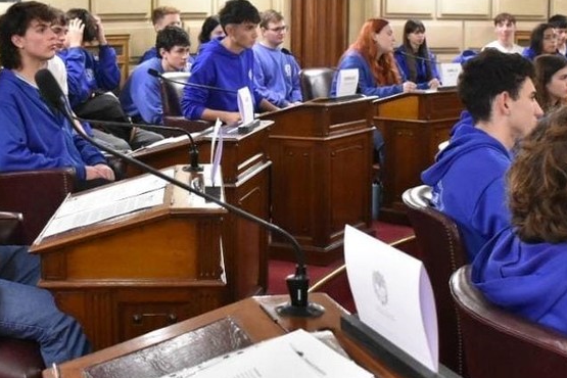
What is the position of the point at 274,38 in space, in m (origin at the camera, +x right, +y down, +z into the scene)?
(-0.07, -1.05, 6.64)

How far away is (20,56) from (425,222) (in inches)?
78.5

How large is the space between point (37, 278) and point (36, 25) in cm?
128

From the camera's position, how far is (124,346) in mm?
1521

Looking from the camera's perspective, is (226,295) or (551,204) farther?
(226,295)

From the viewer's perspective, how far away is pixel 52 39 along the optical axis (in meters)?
3.79

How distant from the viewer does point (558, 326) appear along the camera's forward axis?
5.32 feet

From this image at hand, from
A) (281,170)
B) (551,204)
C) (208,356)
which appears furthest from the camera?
(281,170)

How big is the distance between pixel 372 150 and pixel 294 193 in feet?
2.09

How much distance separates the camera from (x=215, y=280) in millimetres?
2404

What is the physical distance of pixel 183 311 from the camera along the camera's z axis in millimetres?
2416

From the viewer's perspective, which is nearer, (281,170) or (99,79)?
(281,170)

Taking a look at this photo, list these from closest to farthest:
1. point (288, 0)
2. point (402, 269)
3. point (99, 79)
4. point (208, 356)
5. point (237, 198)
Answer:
point (402, 269) → point (208, 356) → point (237, 198) → point (99, 79) → point (288, 0)

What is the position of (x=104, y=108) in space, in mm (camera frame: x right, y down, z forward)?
(-1012, -454, 5331)

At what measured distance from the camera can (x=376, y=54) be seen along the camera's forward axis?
22.2 feet

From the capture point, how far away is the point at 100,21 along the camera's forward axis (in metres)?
6.91

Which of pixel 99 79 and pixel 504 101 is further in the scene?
pixel 99 79

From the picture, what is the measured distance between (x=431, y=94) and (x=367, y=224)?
101 cm

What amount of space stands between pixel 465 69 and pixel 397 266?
1836 mm

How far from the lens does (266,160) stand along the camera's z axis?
4.18 m

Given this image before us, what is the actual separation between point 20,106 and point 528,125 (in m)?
1.96

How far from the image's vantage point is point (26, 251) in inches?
113

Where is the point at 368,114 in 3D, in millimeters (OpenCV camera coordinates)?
(461, -403, 5214)
